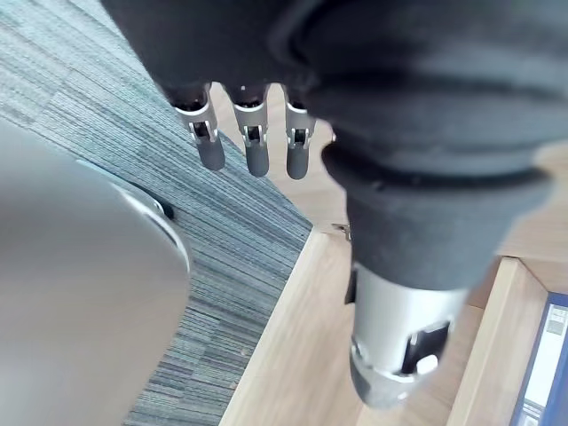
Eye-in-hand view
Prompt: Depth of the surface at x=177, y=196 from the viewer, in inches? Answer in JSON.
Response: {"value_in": 22.1}

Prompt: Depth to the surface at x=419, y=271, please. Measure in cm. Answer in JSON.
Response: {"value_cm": 5.5}

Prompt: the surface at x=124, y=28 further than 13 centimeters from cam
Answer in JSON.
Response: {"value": false}

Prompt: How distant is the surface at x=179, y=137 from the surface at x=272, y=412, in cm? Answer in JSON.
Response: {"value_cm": 64.8}

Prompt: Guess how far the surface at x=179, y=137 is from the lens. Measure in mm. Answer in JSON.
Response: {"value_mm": 559}

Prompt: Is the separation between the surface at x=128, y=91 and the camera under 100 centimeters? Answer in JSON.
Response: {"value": true}

